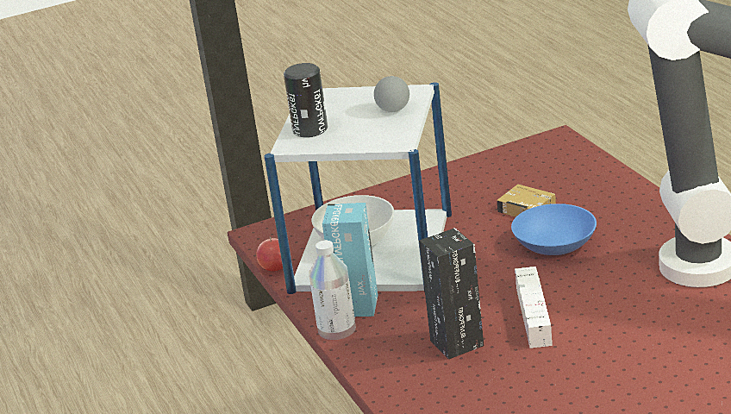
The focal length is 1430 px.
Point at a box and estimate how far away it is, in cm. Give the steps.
Position in the image: (523, 200)
Edge pixels: (498, 207), (543, 191)
Size in the image = √((543 − 498)² + (207 − 191)²) = 48 px
Physical size ≈ 9.7 cm
Depth = focal length × physical size / size in the image = 1430 × 9.7 / 48 = 289.0 cm
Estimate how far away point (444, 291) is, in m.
2.384
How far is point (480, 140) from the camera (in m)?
5.086
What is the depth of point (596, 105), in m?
5.221
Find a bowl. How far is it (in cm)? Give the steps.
Position in the image: (553, 228)
Edge pixels: (512, 229), (594, 229)
Size in the image = 594 − 512 = 82 px
Physical size ≈ 15.5 cm
Depth = focal length × physical size / size in the image = 1430 × 15.5 / 82 = 270.3 cm
